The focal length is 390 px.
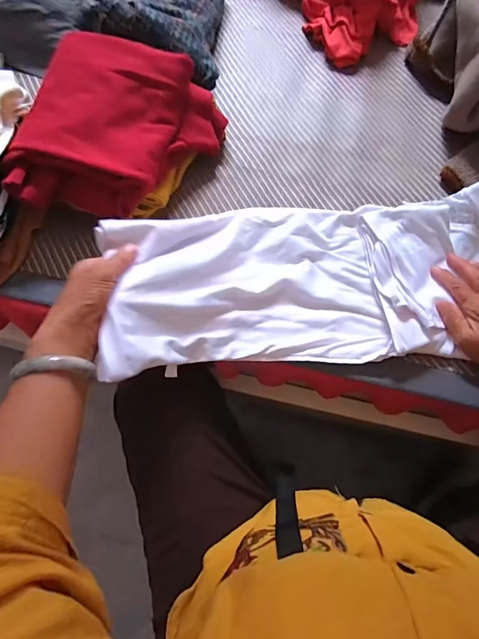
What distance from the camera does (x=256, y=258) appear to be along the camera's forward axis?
20.56 inches

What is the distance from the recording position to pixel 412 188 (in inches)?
22.43

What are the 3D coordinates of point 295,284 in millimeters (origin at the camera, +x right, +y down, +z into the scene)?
(73, -46, 501)

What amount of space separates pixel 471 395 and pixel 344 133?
43.8 centimetres

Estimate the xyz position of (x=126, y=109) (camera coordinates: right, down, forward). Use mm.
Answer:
(-140, -263, 480)

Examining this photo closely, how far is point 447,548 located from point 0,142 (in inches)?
25.28

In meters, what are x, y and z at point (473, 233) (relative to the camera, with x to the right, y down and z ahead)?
(0.329, -0.121, 0.521)

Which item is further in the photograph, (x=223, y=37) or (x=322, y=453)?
(x=322, y=453)

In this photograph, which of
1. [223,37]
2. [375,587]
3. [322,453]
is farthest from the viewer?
[322,453]

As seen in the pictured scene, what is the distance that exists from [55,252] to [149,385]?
23.3 centimetres

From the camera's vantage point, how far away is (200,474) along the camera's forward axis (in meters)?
0.497

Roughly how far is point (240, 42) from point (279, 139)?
225 millimetres

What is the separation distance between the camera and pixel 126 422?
0.518 m

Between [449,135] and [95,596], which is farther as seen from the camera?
[449,135]

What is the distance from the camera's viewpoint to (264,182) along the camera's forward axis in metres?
0.589

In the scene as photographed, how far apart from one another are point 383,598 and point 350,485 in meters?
0.854

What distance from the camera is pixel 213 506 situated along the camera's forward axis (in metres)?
0.490

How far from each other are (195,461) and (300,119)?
1.785 feet

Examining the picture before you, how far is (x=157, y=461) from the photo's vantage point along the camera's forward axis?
493 millimetres

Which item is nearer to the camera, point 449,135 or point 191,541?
point 191,541

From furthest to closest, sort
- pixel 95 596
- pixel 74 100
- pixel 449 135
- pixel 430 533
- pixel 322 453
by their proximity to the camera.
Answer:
1. pixel 322 453
2. pixel 449 135
3. pixel 74 100
4. pixel 430 533
5. pixel 95 596

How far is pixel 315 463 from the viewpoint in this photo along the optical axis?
1.083 m

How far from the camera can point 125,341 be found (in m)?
0.397
